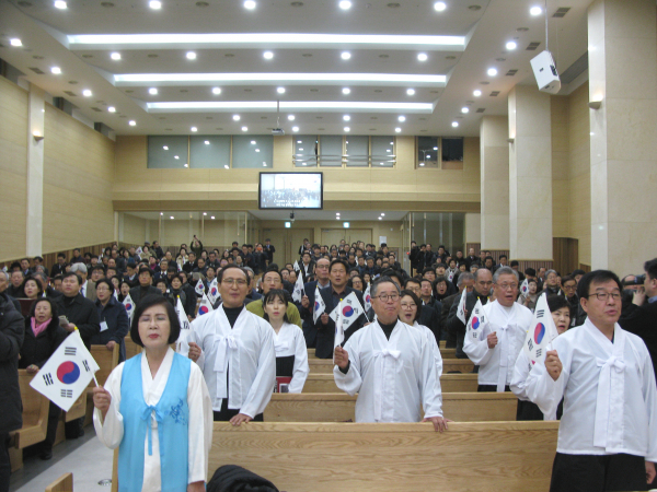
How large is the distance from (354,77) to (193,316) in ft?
29.9

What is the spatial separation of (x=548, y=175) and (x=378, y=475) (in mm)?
13677

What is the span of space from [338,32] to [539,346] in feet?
37.7

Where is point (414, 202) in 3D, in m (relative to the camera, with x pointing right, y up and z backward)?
(3.46, 1.74, -21.58)

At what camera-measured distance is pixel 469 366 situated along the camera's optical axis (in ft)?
18.4

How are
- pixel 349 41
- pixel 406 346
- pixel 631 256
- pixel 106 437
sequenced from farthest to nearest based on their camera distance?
pixel 349 41 → pixel 631 256 → pixel 406 346 → pixel 106 437

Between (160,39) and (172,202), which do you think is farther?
(172,202)

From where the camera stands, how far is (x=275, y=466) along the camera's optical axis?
3027 mm

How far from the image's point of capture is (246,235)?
896 inches

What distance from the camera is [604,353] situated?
2.64m

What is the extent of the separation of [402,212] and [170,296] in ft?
48.8

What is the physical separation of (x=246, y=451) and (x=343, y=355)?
2.49 ft

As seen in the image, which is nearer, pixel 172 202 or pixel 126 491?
pixel 126 491

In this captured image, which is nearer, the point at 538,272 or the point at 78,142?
the point at 538,272

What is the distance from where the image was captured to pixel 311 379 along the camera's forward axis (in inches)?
199

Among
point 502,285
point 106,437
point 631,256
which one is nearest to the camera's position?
point 106,437

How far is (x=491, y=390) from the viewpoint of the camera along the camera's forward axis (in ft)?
14.5

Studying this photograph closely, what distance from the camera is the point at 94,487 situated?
14.8ft

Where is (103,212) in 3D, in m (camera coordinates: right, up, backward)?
(-8.86, 1.31, -21.12)

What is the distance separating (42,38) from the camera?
12883mm

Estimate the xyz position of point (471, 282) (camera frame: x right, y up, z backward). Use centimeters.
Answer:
(163, -42, -613)

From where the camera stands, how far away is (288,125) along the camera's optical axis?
800 inches

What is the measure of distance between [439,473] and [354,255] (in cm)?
1273
